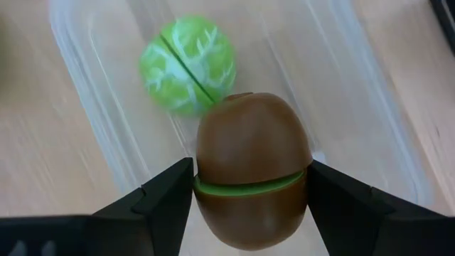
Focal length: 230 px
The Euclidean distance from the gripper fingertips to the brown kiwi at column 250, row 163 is 27 mm.
